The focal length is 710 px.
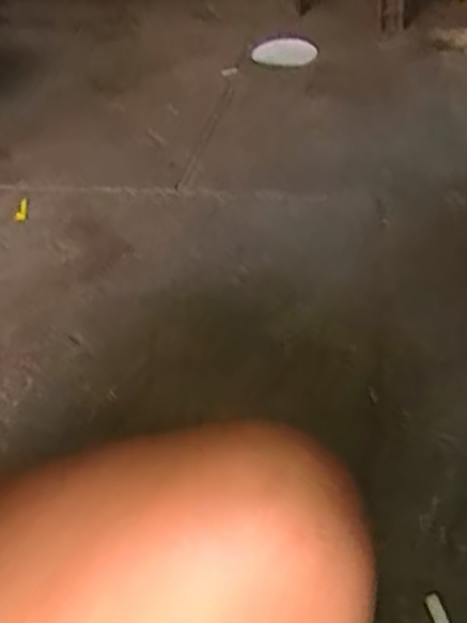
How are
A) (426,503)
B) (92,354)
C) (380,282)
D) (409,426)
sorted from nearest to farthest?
(426,503) → (409,426) → (92,354) → (380,282)

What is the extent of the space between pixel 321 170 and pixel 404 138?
6.31 inches

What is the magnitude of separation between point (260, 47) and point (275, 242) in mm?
609

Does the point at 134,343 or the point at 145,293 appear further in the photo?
the point at 145,293

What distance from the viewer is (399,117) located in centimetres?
128.3

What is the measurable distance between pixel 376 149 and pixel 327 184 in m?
0.13

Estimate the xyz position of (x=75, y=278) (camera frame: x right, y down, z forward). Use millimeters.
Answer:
(-244, -51, 1103)

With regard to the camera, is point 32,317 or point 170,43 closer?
point 32,317

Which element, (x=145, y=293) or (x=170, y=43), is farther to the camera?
(x=170, y=43)

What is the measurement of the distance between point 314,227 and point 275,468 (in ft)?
3.23

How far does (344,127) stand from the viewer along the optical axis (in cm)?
139.2

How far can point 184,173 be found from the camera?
50.33 inches

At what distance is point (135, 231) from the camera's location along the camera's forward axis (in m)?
1.17

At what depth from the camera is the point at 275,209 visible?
4.378 ft

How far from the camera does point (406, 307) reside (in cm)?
117.1

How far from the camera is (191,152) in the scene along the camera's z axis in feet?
4.32

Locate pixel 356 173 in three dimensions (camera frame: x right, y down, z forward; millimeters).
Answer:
(220, -247, 1253)

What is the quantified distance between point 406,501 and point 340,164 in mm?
711

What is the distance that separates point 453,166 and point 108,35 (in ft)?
3.87

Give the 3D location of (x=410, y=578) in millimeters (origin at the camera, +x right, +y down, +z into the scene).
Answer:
(173, 260, 683)

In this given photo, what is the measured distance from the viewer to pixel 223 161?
1.44m

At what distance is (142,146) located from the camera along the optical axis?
57.32 inches

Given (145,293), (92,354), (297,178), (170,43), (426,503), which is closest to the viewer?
(426,503)
